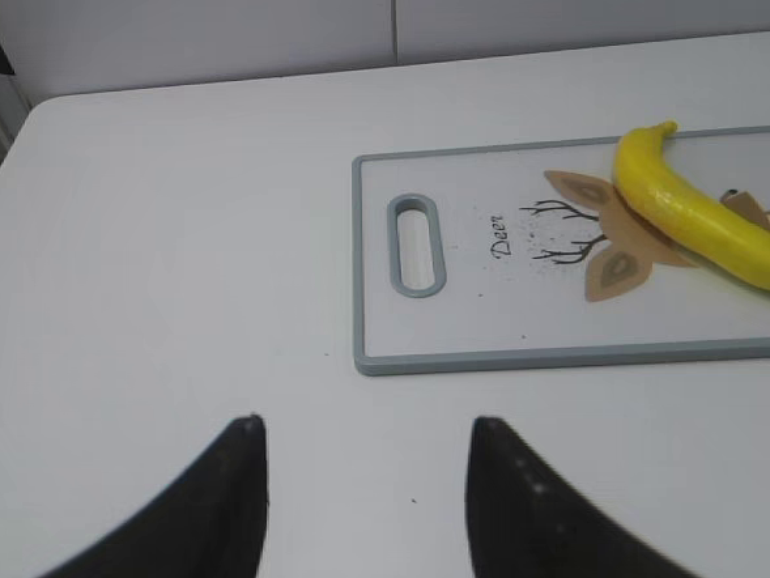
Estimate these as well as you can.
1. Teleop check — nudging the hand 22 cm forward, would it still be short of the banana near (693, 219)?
Yes.
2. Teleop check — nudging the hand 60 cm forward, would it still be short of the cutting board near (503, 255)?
No.
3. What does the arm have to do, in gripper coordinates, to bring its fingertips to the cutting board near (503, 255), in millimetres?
105 mm right, 66 mm down, 352 mm forward.
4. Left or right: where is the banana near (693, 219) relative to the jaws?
Right.
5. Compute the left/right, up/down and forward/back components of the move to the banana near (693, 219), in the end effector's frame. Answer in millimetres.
224 mm right, 33 mm down, 328 mm forward.
